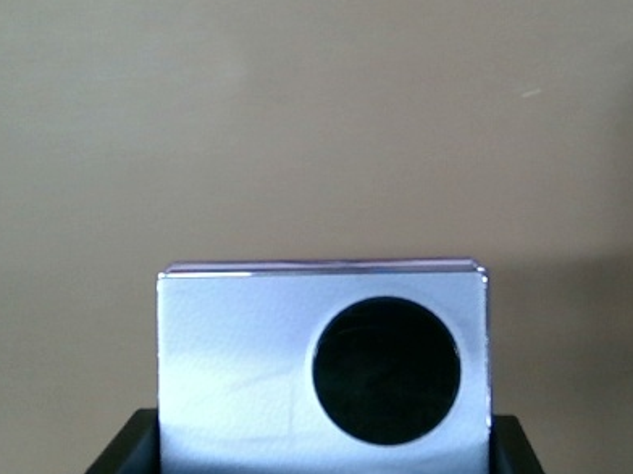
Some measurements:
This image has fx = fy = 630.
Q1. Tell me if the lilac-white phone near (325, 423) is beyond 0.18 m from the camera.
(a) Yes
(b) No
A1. b

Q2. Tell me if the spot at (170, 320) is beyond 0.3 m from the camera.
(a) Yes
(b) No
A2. b

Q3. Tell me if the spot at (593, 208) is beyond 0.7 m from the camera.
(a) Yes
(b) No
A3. b

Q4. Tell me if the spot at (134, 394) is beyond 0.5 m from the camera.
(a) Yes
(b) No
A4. b

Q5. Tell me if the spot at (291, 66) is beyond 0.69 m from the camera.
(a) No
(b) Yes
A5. a

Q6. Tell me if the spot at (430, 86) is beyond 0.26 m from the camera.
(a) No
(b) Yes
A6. b

